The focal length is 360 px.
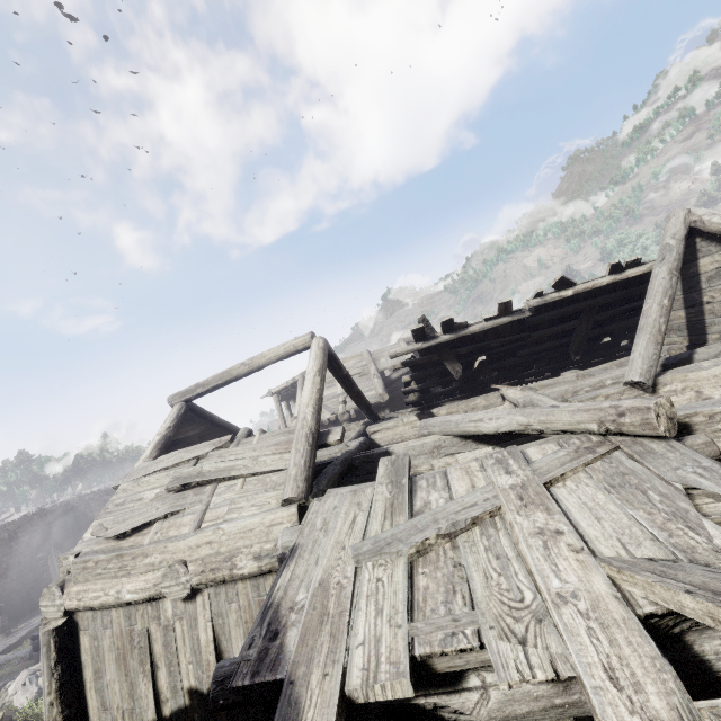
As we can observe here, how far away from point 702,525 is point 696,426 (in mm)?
2291

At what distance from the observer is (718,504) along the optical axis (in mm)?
3143

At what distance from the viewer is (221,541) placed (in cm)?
564

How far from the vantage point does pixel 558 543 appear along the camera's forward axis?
3.02 metres

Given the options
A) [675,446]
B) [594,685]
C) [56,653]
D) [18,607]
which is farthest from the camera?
[18,607]

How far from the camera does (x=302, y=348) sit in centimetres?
982

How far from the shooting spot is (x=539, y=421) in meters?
5.24

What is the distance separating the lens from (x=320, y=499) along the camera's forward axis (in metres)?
5.36

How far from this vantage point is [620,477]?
3.72 meters

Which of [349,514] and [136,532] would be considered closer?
[349,514]

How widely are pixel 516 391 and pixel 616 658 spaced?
8.38m

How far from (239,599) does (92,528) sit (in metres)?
3.21

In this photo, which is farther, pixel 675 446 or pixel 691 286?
pixel 691 286

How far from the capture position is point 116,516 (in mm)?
7055

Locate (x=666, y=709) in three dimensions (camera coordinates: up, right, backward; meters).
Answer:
(-1.79, 1.57, -1.85)

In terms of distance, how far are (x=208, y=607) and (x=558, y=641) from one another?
5.34 m

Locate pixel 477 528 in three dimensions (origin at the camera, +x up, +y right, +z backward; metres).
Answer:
(-1.70, 1.17, -3.63)

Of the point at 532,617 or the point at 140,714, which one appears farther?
the point at 140,714

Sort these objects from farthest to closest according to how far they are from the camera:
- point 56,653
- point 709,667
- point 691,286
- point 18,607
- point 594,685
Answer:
point 18,607, point 691,286, point 56,653, point 709,667, point 594,685

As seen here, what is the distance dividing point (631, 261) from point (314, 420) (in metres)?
8.69

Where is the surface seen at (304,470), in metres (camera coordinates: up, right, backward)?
(-1.79, -0.91, -5.89)

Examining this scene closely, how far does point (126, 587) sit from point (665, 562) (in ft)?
23.4

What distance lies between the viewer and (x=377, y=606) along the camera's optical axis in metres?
3.07
